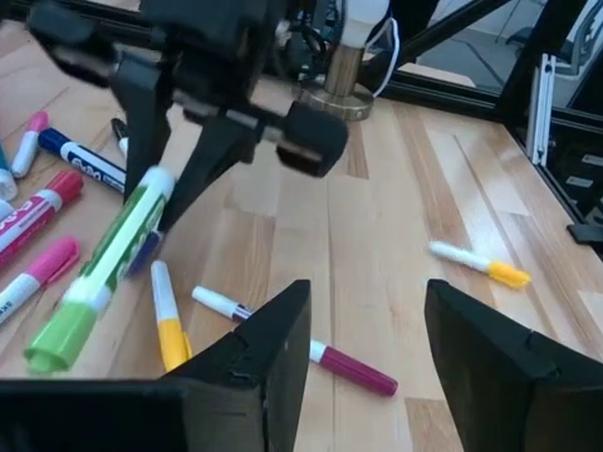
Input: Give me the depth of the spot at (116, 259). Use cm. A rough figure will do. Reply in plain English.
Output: The spot at (116, 259) lies at roughly 19 centimeters from the camera.
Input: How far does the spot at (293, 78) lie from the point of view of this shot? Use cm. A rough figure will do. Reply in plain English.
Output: From where the picture was taken, the spot at (293, 78) is about 54 centimeters away.
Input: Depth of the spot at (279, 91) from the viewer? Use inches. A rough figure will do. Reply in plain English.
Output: From the viewpoint of this photo, the spot at (279, 91) is 21 inches away.
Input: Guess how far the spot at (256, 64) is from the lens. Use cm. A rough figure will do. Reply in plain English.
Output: The distance from the camera to the spot at (256, 64) is 24 centimeters.
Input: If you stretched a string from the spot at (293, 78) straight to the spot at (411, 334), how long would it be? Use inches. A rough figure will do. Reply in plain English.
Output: The 3D distance between the spot at (293, 78) and the spot at (411, 334) comes to 16 inches.
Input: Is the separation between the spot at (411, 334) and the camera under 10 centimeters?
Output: No
